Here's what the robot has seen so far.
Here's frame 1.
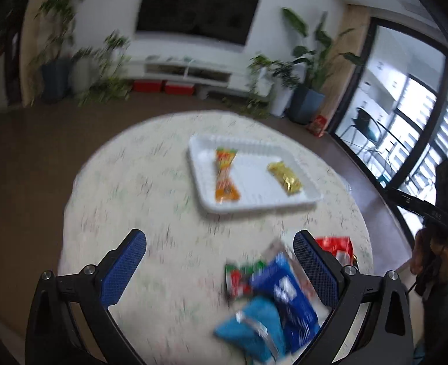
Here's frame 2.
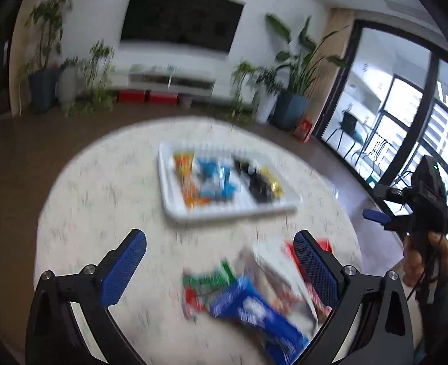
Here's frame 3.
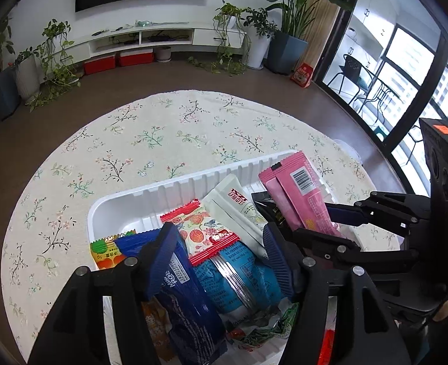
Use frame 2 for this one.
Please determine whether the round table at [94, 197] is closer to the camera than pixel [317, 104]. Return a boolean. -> True
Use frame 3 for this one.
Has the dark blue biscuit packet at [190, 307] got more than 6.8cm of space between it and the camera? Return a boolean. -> True
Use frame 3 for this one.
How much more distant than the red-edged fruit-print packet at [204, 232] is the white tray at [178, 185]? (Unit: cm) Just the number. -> 3.1
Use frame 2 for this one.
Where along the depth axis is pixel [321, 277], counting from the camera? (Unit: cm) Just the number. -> 6.9
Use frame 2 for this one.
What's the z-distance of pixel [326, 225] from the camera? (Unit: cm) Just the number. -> 41.1
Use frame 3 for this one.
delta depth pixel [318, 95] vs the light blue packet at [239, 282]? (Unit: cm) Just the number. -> 182.3
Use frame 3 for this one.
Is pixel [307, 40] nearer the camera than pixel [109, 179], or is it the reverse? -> pixel [109, 179]
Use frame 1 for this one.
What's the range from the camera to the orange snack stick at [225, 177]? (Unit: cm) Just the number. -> 37.7
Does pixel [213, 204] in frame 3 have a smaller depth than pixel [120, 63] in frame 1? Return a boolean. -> True
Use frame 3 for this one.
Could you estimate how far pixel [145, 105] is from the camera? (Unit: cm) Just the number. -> 29.6
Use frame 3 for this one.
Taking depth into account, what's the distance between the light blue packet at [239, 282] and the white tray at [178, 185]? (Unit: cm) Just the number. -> 11.7
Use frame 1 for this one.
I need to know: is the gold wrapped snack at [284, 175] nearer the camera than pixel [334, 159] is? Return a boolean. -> True
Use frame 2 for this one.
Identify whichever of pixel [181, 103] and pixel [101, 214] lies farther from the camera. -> pixel [181, 103]
